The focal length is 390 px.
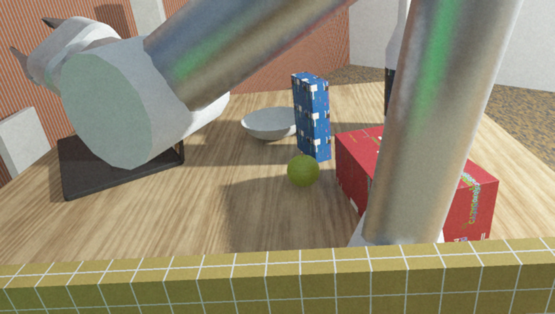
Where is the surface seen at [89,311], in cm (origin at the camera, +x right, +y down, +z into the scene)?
(-11.2, 9.1, 23.0)

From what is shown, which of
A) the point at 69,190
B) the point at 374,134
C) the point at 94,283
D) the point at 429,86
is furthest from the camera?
the point at 69,190

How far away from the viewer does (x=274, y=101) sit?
3.820ft

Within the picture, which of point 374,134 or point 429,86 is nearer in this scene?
point 429,86

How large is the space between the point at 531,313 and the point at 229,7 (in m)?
0.254

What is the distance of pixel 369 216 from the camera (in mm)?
359

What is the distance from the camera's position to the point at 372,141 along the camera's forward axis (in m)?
0.639

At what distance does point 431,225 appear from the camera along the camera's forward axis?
13.00 inches

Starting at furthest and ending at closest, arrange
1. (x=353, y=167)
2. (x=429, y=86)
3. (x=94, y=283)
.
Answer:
(x=353, y=167), (x=429, y=86), (x=94, y=283)

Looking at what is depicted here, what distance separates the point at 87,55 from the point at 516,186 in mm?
666

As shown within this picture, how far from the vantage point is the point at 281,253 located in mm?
226

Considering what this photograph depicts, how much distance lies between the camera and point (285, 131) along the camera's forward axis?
0.866m

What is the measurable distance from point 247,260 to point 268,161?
60.1cm

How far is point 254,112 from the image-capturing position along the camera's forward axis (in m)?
0.981

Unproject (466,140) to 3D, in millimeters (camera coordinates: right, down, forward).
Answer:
(141, -12, 290)

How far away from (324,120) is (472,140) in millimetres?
465

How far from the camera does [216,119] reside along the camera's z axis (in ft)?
3.535

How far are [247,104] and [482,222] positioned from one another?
2.520ft

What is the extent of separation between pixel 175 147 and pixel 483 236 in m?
0.620

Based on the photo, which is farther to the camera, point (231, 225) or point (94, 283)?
point (231, 225)

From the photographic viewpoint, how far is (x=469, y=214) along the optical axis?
518 millimetres

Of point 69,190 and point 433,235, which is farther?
point 69,190

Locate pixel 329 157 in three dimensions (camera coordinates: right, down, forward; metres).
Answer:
(0.107, 0.002, 0.797)
